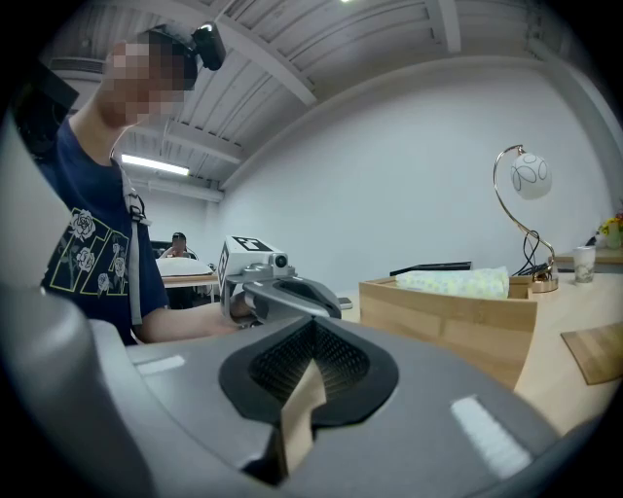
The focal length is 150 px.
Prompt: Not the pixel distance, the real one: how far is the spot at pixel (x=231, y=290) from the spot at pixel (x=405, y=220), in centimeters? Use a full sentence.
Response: The vector from the spot at pixel (x=231, y=290) to the spot at pixel (x=405, y=220) has a length of 111.4 centimeters.

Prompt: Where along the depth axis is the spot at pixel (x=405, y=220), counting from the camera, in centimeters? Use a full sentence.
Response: From where the picture was taken, the spot at pixel (x=405, y=220) is about 93.4 centimeters away.

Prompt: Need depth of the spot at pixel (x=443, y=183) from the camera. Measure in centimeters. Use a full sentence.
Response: The range from the camera to the spot at pixel (x=443, y=183) is 75.9 centimeters.

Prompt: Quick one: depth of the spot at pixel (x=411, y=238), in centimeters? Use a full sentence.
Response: From the viewpoint of this photo, the spot at pixel (x=411, y=238) is 91.1 centimeters away.

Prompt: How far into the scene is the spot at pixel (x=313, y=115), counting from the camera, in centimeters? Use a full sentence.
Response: The distance between the lens and the spot at pixel (x=313, y=115) is 147.1 centimeters.

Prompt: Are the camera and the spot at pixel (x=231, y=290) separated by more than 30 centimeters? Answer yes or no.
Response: no

